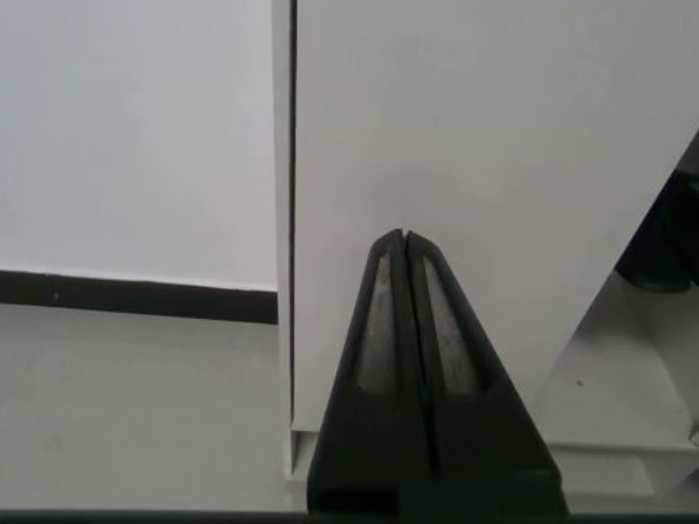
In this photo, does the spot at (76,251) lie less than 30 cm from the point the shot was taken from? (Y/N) N
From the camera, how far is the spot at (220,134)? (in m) The camera is 0.637 m from the spot at (220,134).
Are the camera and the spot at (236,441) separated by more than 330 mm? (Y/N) Y
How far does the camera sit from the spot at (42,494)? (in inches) Looks like 25.4 in.
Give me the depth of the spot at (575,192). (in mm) Around 335 mm.
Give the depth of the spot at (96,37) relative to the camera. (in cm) About 56.4 cm.
